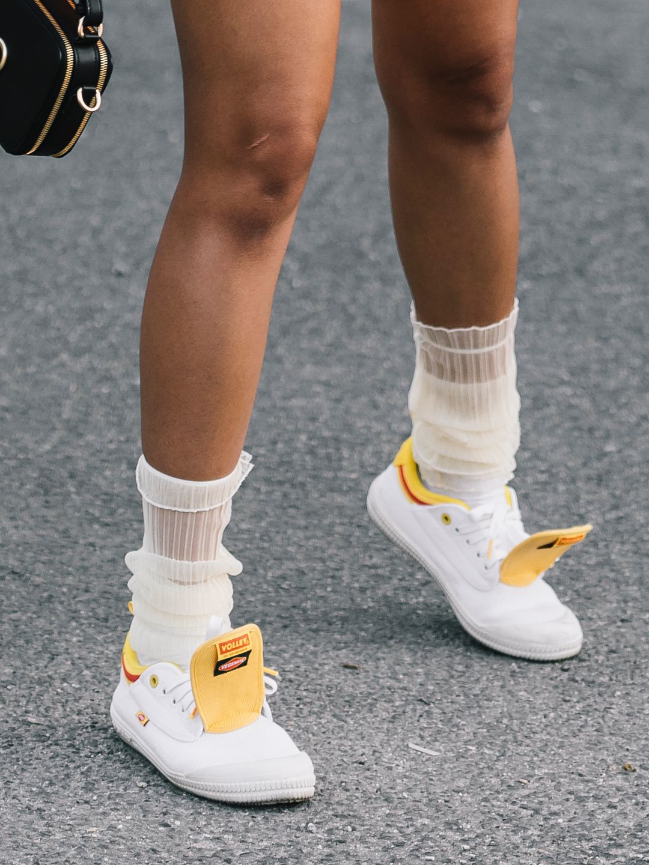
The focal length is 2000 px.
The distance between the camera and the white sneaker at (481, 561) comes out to 1.90 meters.
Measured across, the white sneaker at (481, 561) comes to 0.11 meters.
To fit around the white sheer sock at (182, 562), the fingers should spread 0.10 meters.
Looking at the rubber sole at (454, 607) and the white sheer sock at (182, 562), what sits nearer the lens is the white sheer sock.
